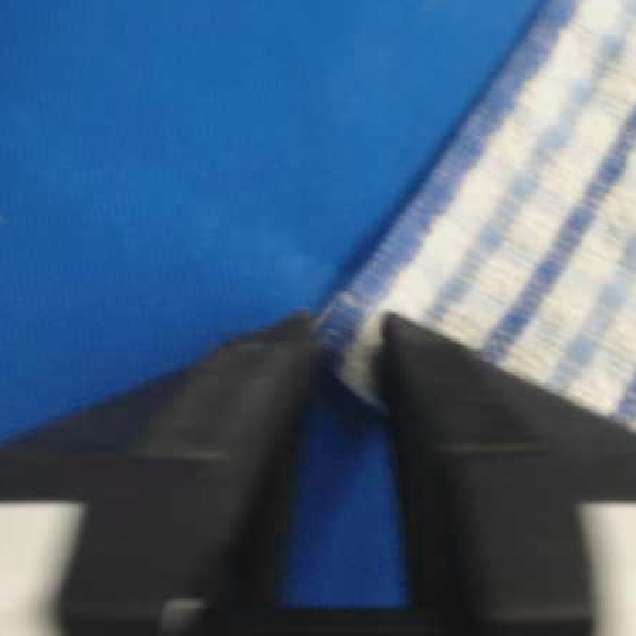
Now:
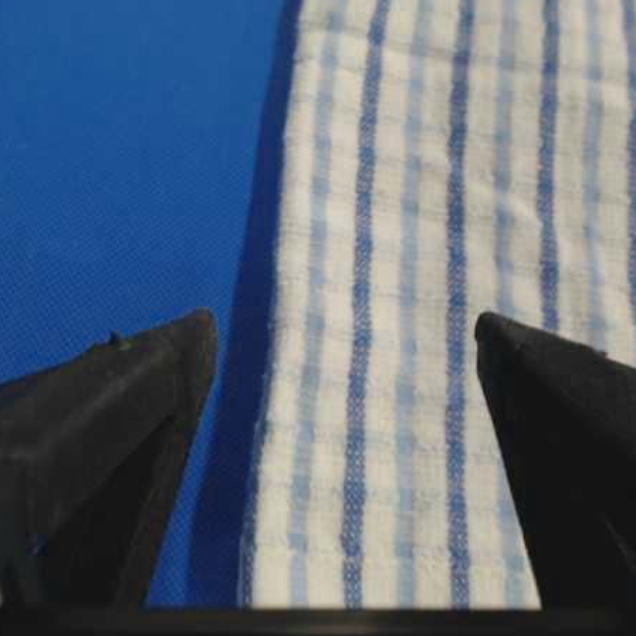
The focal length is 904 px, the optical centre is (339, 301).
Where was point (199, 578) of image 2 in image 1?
out of view
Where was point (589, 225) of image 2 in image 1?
out of view
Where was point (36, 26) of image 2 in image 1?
out of view
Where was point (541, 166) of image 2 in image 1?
out of view
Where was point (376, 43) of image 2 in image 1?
out of view
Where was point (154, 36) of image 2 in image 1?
out of view
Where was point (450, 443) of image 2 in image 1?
out of view
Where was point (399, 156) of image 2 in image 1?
out of view
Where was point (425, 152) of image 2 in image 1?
out of view
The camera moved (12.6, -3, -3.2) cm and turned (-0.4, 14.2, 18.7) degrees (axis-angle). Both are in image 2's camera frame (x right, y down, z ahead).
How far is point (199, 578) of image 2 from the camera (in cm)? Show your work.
In image 1: out of view, so can't triangulate
Depth ≈ 21.4 cm
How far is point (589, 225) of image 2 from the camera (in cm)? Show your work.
In image 1: out of view, so can't triangulate
Depth ≈ 26.3 cm
